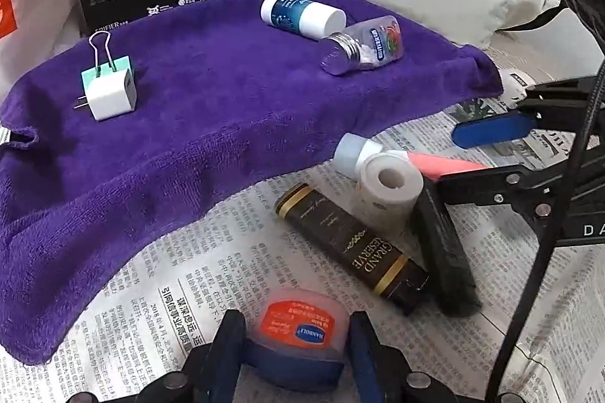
> If this image were projected onto a thin translucent screen, which side of the white charger would the white-blue bottle at (301,14) seem to be on, right or left, to someone standing beside the projector?
right
> Starting at the dark brown tube in the picture, which horizontal direction leads away from the black cylinder at (450,263), right or left?
left
> To drag the purple towel at (205,148) away from the centre of the photo, which way should it be pulled, left or right?
left
> The arm sets a ruler down so it separates the white charger from the dark brown tube. Which side of the ruler is the dark brown tube on in the image, left or right?
right
> The black cylinder at (450,263) sits toward which compass direction, east or west, if this photo was taken with the camera level and looking north?
east
